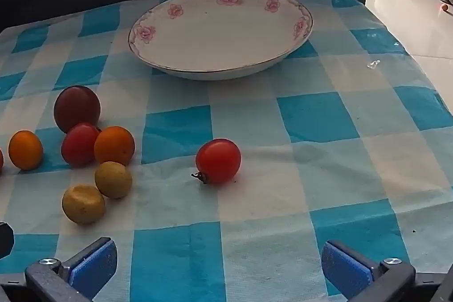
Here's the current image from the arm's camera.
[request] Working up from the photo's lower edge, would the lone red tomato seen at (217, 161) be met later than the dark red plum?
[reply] No
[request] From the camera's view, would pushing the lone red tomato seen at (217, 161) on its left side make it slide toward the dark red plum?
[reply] No
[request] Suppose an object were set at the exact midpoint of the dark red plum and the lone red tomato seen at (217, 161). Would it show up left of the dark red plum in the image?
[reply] No
